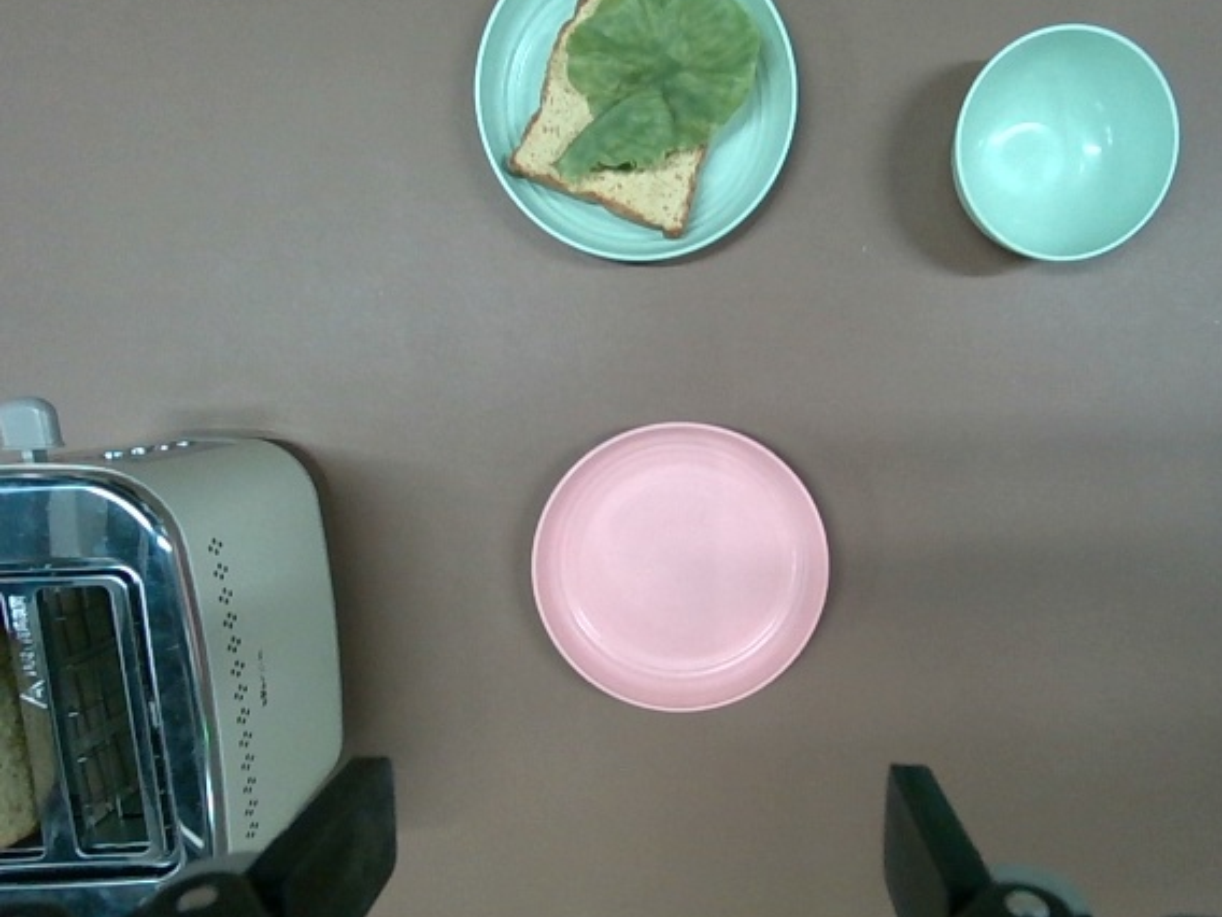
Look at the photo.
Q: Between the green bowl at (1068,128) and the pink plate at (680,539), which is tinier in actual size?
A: the green bowl
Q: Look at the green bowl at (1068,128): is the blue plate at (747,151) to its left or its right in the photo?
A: left
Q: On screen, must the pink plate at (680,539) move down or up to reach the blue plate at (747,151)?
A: up
